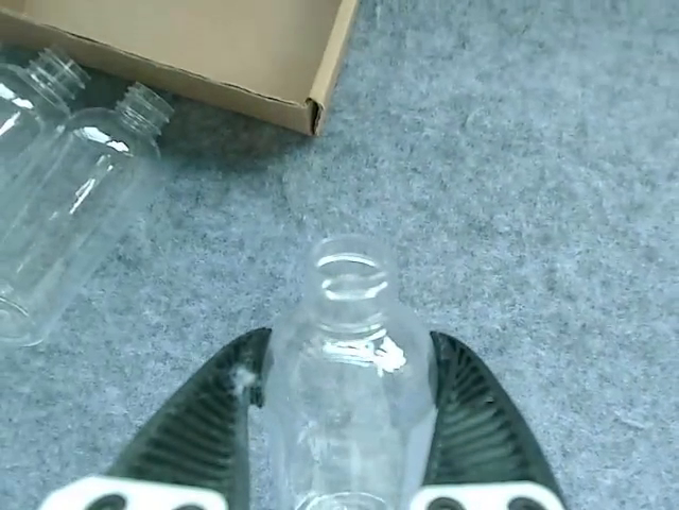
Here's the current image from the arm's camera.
For the surface at <341, 52> and the table at <530, 159>, which is farther from the camera? Tell me briefly. Answer: The table at <530, 159> is deeper.
What is the distance between the camera and the surface at <237, 261>? Tell me briefly. Answer: Estimated at 0.213 metres.
Give me the depth of the surface at <500, 284>. Tell me briefly. Answer: 0.219 metres.
The surface at <385, 83> — depth? Tell me briefly. Answer: I'd estimate 0.222 metres.
please estimate depth for the surface at <393, 235>
Tell me briefly. Answer: That's 0.218 metres.
Depth of the surface at <571, 231> from the viewer? Tell me briefly. Answer: Roughly 0.223 metres.
I want to know how far the surface at <664, 438> is from the camera. Tell me briefly. Answer: Depth: 0.220 metres.
